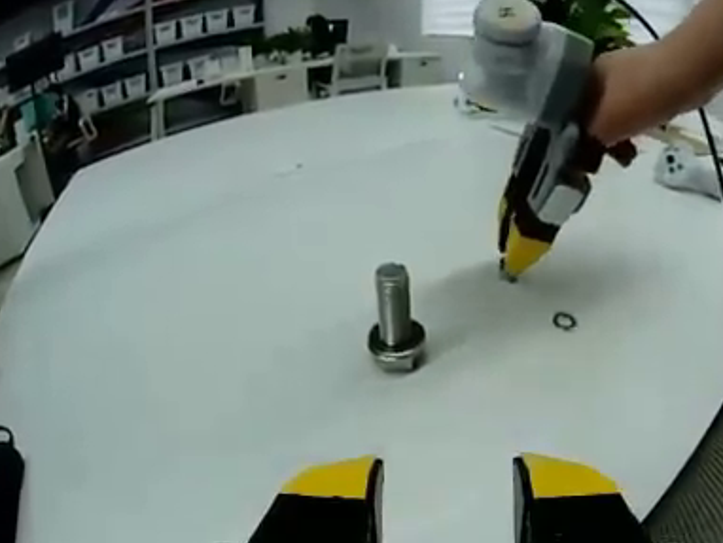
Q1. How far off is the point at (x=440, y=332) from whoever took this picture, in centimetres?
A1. 27.6 centimetres.

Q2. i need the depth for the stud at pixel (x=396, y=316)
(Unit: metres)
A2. 0.231 metres.

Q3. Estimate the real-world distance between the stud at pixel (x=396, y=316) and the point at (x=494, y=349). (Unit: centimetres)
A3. 7.7 centimetres.

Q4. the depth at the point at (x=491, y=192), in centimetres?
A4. 47.2 centimetres.

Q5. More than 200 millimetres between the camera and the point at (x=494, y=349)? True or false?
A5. True.

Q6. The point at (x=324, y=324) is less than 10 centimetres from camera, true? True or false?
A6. False.

